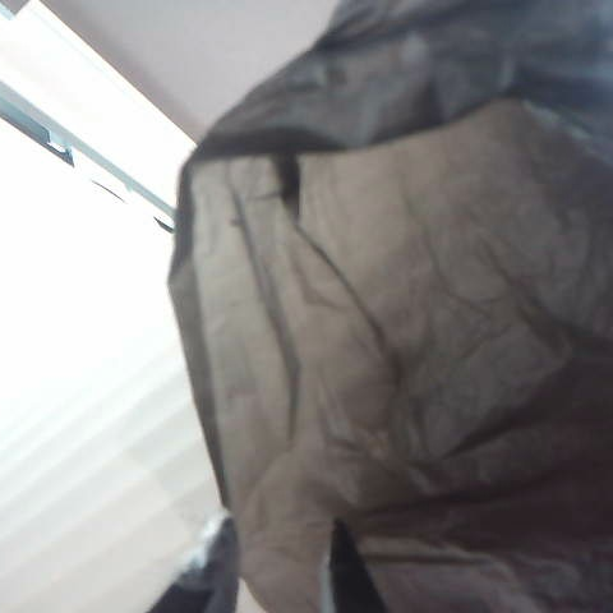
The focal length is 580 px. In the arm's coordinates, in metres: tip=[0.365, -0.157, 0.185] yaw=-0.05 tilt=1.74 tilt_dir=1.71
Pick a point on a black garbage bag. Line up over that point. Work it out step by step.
Black garbage bag: pixel (452, 284)
Spot straight below the gripper: (280, 540)
Offset right in the image ≈ -0.011 m, ignoring height (the point only appears right of the landing spot because of the viewpoint)
Offset up in the image ≈ 0.015 m
Image right, in the arm's axes = (cos(yaw), sin(yaw)) = (cos(-0.05), sin(-0.05)) = (0.999, -0.050)
Image up, in the arm's axes = (-sin(yaw), cos(yaw)) = (0.050, 0.999)
Move = offset right × image right + offset up × image up = -0.011 × (0.999, -0.050) + 0.015 × (0.050, 0.999) = (-0.010, 0.016) m
Goal = tip + move = (0.365, -0.157) + (-0.010, 0.016) = (0.355, -0.141) m
Length of the move = √((-0.010)² + 0.016²) = 0.019 m
Lined up already (within 0.02 m)? 0.019 < 0.02, so yes
